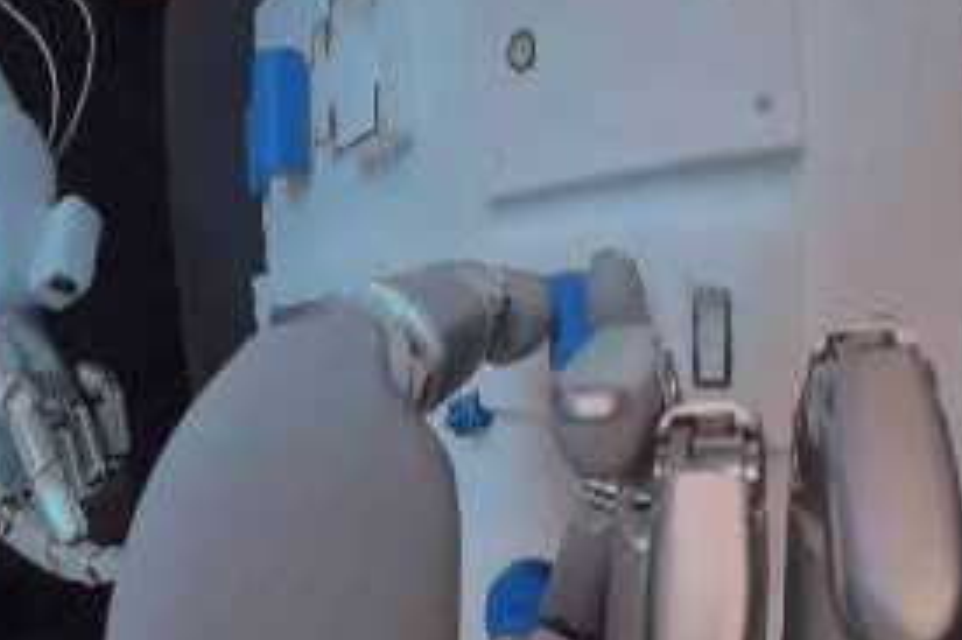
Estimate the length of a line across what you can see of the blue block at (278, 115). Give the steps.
Real size ≈ 6.1 cm
Edges: (278, 50), (278, 176)
Size in the image = 176 - 50 = 126 px
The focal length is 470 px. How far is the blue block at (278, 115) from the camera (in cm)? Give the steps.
Depth = focal length × real size / size in the image = 470 × 6.1 / 126 = 22.8 cm
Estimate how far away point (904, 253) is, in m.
0.098
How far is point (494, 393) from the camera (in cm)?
18.7
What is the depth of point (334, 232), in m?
0.250
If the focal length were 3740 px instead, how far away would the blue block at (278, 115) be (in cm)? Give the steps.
Depth = focal length × real size / size in the image = 3740 × 6.1 / 126 = 181.1 cm
